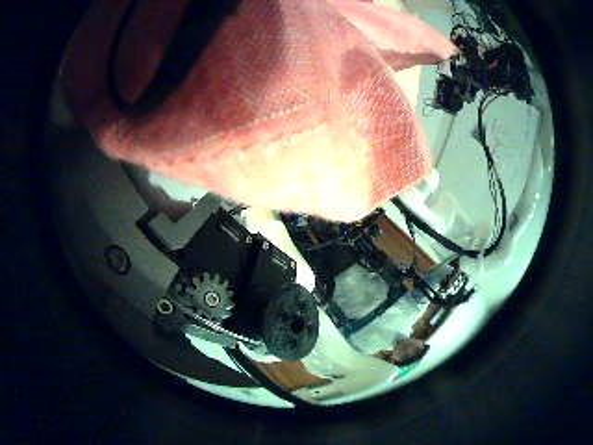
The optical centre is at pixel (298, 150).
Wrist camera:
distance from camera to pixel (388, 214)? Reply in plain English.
Pixel (388, 214) sits about 1.365m away.
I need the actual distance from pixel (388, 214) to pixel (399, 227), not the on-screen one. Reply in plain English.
Approximately 0.204m.
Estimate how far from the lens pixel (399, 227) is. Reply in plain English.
1.207m, roughly.
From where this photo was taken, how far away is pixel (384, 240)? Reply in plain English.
It's about 1.203m away.
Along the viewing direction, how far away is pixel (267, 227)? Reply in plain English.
The camera is 0.268m from pixel (267, 227).
